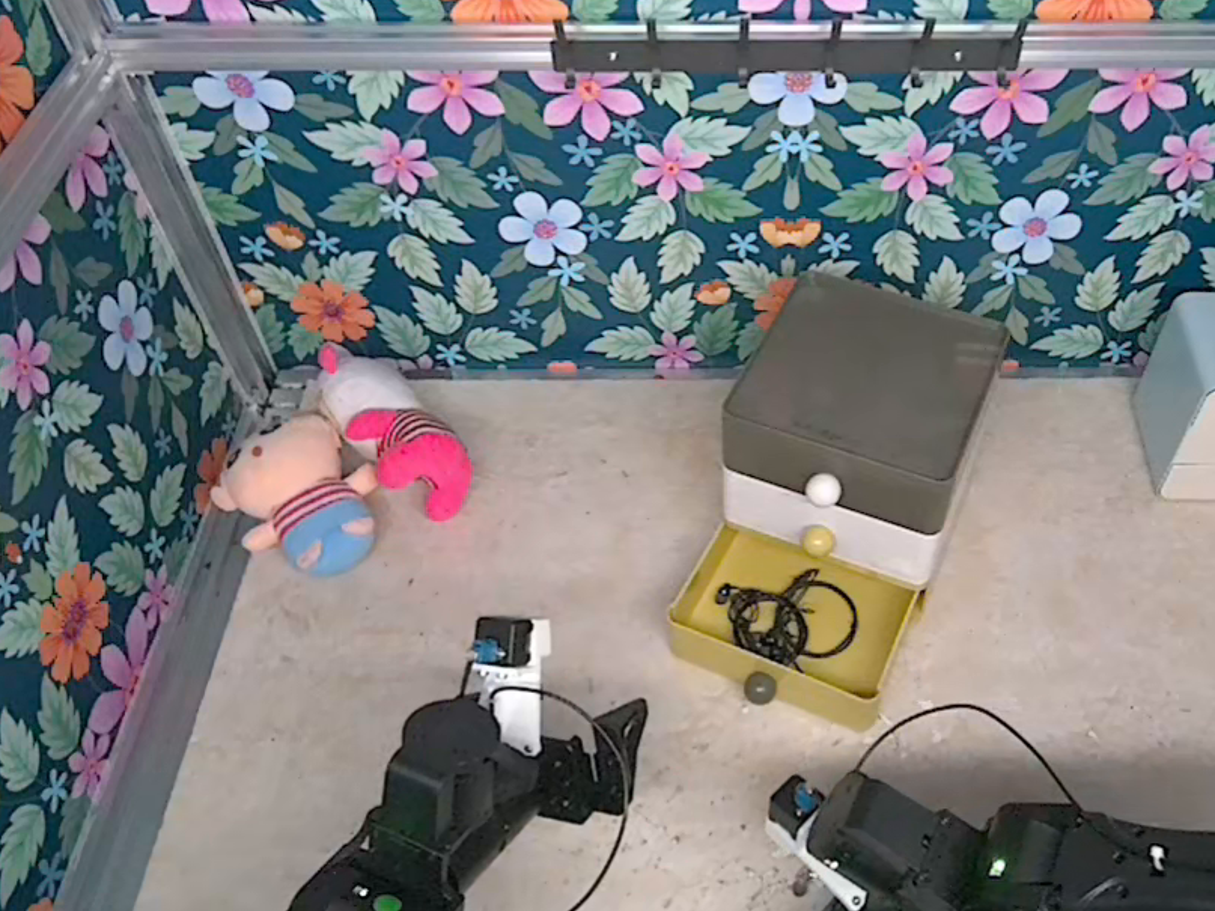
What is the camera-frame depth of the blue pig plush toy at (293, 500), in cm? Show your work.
Edges: (241, 545), (345, 456)
True span: about 12.5 cm
Span in pixels = sqrt((345 - 241)^2 + (545 - 456)^2) = 137 px
Focal length: about 1100 px
Distance from the camera = focal length * true span / span in pixels = 1100 * 12.5 / 137 = 100.4 cm
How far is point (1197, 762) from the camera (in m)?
0.948
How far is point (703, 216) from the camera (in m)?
1.110
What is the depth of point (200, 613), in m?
1.072
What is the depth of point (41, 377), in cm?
91.0
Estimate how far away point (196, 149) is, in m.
1.043
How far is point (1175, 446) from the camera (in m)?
1.057
